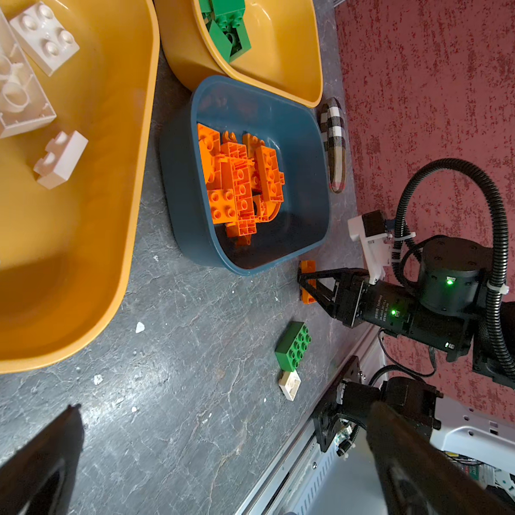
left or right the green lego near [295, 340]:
Right.
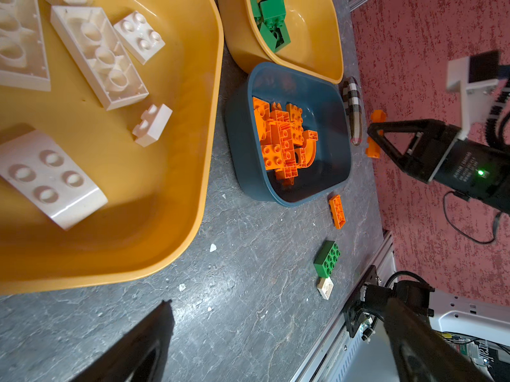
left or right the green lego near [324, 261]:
Right.
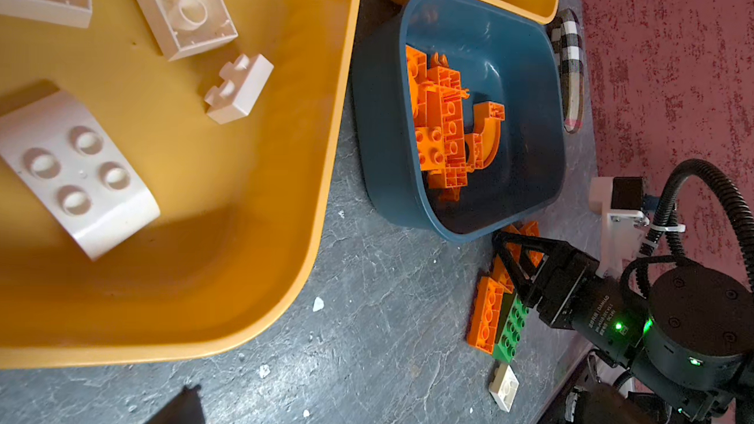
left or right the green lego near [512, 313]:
Right.
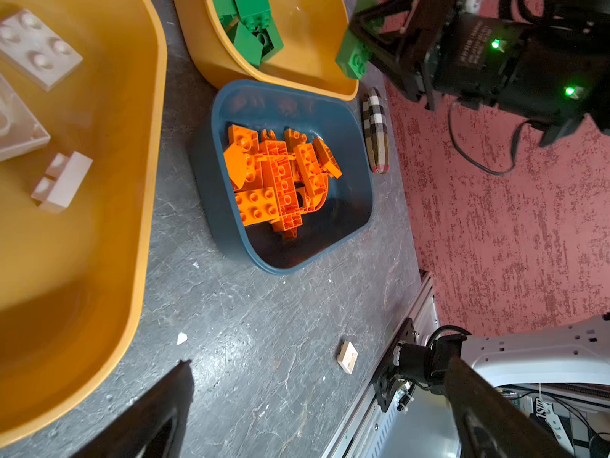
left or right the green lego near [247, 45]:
Left.
